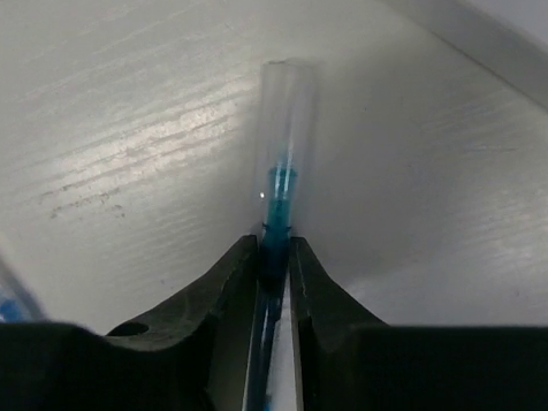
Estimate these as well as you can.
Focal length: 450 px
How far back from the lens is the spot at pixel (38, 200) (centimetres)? Looks like 15.1 cm.
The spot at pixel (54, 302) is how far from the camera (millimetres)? I'd estimate 162 mm.
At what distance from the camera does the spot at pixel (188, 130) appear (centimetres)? It's 14.0 cm away.
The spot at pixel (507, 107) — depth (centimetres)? Estimated at 13.1 cm.
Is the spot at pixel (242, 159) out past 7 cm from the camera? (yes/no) Yes.
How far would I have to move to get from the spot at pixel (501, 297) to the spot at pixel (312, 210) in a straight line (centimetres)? Looks like 7.1 cm.
